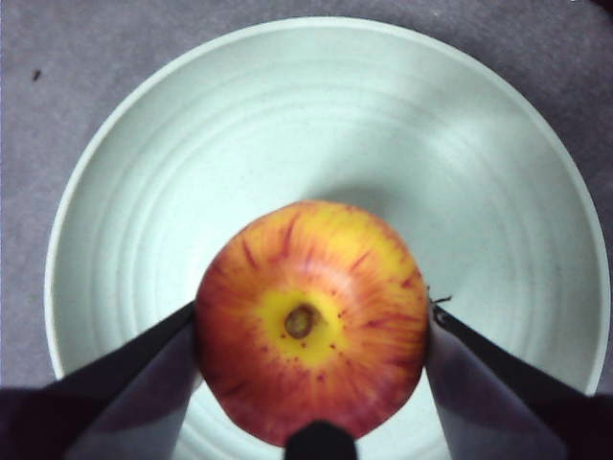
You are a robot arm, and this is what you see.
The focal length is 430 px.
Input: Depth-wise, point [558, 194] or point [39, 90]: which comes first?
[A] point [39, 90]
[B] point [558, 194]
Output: B
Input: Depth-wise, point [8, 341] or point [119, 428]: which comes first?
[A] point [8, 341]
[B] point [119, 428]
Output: B
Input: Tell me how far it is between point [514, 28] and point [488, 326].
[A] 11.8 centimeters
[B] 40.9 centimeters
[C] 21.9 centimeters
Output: A
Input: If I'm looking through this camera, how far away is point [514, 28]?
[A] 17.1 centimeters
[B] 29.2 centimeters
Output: A
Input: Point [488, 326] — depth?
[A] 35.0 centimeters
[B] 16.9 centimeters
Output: B
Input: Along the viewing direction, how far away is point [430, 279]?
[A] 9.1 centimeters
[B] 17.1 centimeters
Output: B
